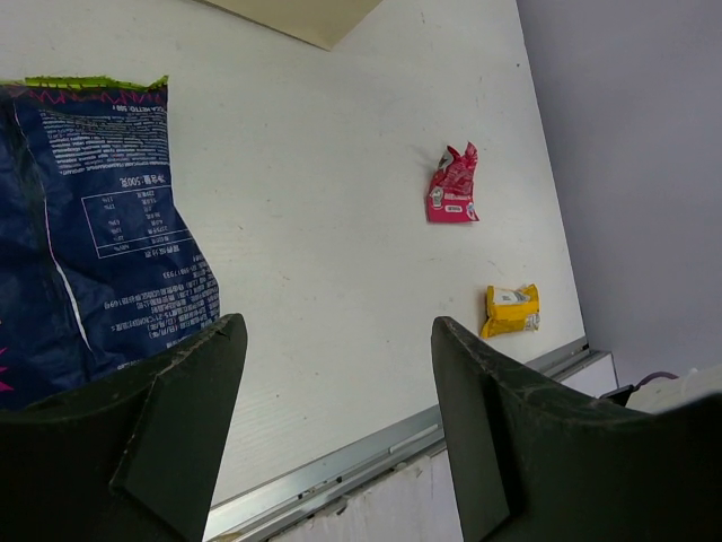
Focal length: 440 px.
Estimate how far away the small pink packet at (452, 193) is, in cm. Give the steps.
Real size ≈ 8.8 cm
Edge pixels: (452, 147), (452, 221)
Size in pixels = 221 − 147 = 74 px
Depth = focal length × real size / size in pixels = 440 × 8.8 / 74 = 52.3 cm
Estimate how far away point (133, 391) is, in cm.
8.2
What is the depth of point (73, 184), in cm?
23.6
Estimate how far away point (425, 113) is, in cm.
53.7
